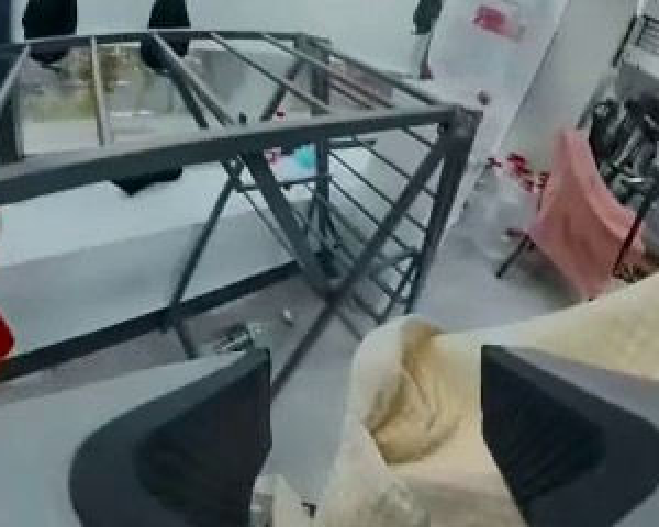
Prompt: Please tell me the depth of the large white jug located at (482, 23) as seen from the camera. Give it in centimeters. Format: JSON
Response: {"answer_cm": 66}

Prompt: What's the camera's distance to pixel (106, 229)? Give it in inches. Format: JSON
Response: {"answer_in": 30}

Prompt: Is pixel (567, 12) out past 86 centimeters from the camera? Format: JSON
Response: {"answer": true}

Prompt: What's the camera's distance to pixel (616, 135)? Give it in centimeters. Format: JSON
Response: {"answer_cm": 167}

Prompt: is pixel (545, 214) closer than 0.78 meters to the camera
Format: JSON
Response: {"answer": false}

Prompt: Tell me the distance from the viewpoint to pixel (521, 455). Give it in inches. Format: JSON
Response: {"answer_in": 3}

